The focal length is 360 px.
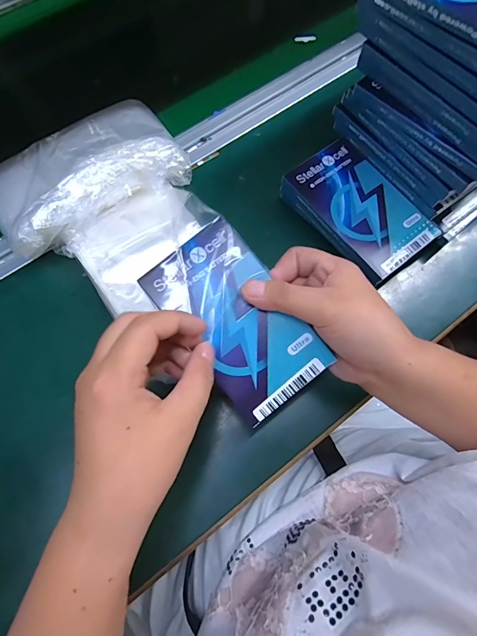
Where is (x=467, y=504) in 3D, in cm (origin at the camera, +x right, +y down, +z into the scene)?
(12.7, 10.3, 20.0)

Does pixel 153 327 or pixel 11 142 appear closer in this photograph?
pixel 153 327

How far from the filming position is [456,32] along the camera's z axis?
22.3 centimetres

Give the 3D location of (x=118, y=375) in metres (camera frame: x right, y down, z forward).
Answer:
(-0.062, 0.030, 0.188)

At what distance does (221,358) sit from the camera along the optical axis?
256mm

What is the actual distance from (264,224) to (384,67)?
157 millimetres

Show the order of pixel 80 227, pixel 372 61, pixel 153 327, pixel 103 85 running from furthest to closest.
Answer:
1. pixel 103 85
2. pixel 80 227
3. pixel 372 61
4. pixel 153 327

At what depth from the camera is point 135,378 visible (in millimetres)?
194

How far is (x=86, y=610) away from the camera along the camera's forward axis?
178 millimetres

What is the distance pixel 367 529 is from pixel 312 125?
374 mm

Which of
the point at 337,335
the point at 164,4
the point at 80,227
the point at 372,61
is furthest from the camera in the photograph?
the point at 164,4

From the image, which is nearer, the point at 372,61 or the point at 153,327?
the point at 153,327

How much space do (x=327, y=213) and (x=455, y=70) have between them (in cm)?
12.9

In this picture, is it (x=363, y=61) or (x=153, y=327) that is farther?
(x=363, y=61)

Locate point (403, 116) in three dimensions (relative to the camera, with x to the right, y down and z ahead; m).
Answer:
(0.135, -0.164, 0.296)

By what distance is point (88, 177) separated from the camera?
323mm

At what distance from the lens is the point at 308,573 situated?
217 millimetres

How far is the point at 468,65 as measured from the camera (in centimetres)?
23.2

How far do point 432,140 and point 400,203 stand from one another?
2.43 inches

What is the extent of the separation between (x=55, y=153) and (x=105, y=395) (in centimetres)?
27.0

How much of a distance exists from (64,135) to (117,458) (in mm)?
322

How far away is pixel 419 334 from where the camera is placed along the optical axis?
35.2cm

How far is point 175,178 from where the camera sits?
348mm
